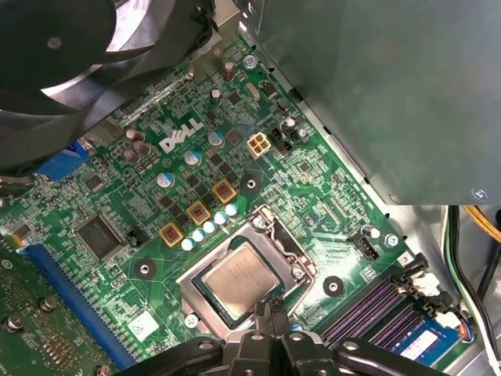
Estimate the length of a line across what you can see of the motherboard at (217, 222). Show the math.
Real size ≈ 16.4 cm
Endpoints: (82, 331), (323, 138)
Apparent size = √((323 − 82)² + (331 − 138)²) = 309 px
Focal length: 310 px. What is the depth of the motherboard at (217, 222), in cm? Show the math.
Depth = focal length × real size ÷ apparent size = 310 × 16.4 ÷ 309 = 16.5 cm
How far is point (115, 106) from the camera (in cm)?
12.2
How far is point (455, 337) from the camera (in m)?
0.151
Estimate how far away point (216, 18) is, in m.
0.151
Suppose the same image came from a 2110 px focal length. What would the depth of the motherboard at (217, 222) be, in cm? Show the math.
Depth = focal length × real size ÷ apparent size = 2110 × 16.4 ÷ 309 = 112.0 cm
